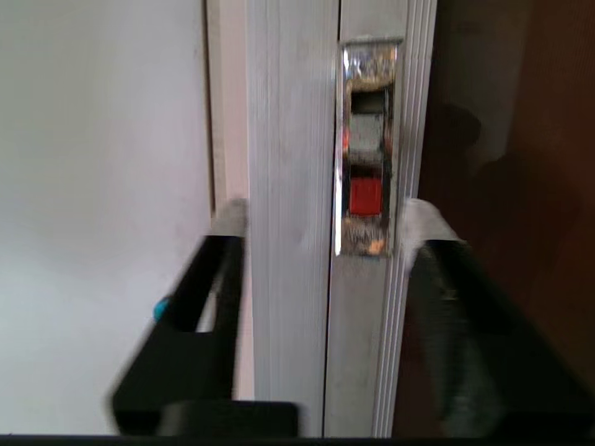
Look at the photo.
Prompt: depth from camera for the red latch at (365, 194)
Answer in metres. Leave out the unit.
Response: 0.136

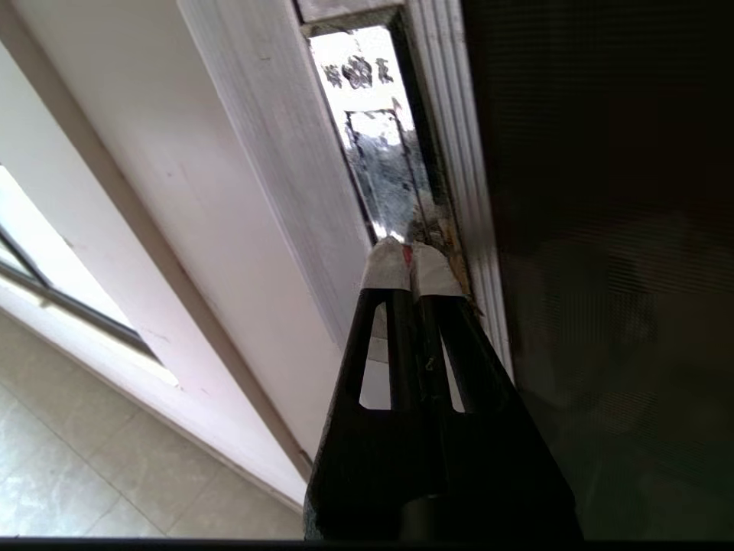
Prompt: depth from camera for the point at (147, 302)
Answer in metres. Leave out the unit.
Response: 0.960

